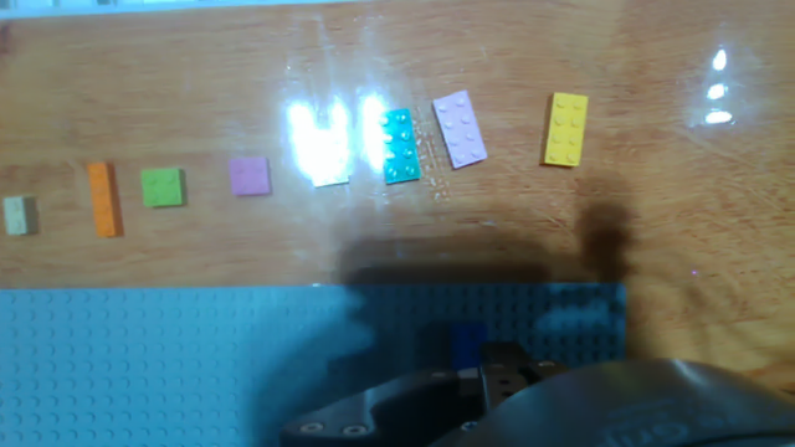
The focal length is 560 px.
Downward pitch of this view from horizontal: 85 deg
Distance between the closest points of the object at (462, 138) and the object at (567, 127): 3 centimetres
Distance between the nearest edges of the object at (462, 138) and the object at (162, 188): 11 centimetres
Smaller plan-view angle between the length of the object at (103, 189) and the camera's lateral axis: 85 deg
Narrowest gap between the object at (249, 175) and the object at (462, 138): 8 centimetres
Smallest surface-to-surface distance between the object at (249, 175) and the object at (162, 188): 2 centimetres
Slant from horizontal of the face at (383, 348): 1 deg
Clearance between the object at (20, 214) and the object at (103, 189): 3 centimetres
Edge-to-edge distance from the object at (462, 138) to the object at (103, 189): 14 centimetres
